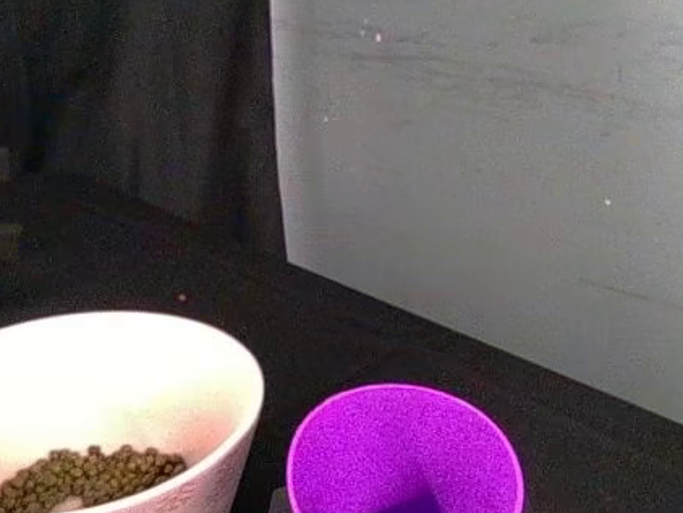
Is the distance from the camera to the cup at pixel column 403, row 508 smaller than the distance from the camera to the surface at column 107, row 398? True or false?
True.
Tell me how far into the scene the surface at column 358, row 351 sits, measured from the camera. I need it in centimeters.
42.5 centimeters.
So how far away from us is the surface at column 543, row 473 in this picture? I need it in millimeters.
324 millimeters.
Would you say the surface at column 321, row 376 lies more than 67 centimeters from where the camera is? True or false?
False.
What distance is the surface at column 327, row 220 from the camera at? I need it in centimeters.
96.7 centimeters.
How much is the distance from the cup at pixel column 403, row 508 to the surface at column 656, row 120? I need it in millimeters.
572 millimeters.
